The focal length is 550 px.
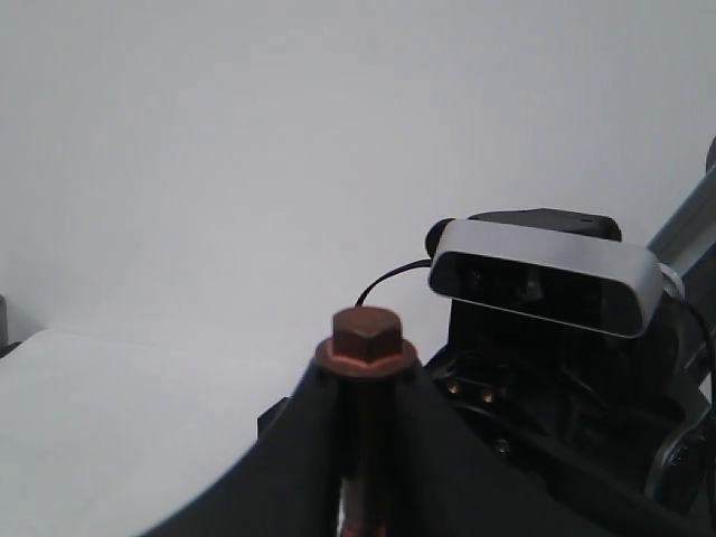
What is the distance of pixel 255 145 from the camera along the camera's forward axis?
26.57 inches

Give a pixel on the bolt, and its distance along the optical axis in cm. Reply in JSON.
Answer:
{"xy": [365, 339], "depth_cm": 9.6}

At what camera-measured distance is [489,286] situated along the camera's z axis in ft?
0.666

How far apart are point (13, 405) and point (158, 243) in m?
0.244

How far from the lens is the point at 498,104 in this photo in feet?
1.959

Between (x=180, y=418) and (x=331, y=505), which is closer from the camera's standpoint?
(x=331, y=505)

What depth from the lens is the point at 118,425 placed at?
0.574m

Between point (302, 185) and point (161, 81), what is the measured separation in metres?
0.219

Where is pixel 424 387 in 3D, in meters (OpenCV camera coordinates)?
(0.012, 0.025, 0.099)

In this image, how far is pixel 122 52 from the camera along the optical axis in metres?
0.693

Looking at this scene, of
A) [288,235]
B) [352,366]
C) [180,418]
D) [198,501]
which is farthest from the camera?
[288,235]

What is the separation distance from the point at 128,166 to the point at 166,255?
0.125 meters

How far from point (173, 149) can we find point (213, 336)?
9.84 inches

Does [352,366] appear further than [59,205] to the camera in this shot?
No

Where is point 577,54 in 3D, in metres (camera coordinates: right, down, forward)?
(0.224, -0.195, 0.569)

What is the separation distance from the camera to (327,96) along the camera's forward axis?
0.641m

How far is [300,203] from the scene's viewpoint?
0.677 m

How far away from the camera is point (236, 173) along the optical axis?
27.09 inches
